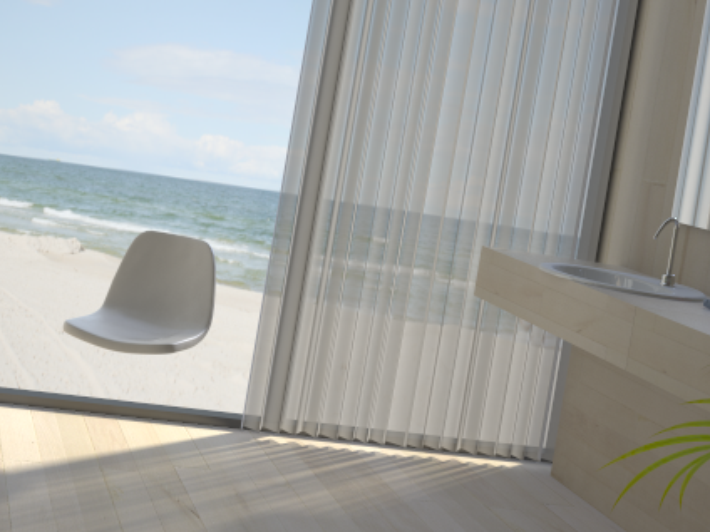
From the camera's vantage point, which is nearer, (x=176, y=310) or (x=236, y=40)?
(x=176, y=310)

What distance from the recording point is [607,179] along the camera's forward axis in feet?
17.6

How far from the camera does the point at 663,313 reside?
4005 mm

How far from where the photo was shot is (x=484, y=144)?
17.2 ft

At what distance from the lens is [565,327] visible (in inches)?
177

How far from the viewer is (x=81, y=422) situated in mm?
4986

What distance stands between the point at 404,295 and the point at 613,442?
87 cm

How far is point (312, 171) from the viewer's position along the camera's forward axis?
5124mm

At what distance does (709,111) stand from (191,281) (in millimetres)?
1769

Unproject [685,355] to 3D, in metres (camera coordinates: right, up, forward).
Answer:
(0.83, -0.22, 3.79)

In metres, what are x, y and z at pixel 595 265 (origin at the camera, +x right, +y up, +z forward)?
(0.83, 0.01, 5.21)

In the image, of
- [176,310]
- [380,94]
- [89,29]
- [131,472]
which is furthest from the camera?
[89,29]

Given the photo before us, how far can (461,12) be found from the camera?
5187 millimetres

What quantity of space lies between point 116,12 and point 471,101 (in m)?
10.3

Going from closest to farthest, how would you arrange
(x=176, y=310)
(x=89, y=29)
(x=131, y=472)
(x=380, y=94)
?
(x=131, y=472)
(x=176, y=310)
(x=380, y=94)
(x=89, y=29)

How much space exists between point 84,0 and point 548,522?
11.2 meters

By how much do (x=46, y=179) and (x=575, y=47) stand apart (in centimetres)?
1055

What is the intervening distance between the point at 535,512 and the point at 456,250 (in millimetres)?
981

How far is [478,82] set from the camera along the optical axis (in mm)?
5200

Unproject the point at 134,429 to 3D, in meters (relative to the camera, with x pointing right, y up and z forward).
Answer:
(-0.73, -0.54, 5.02)

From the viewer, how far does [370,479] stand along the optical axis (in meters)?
4.92

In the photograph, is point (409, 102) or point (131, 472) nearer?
point (131, 472)
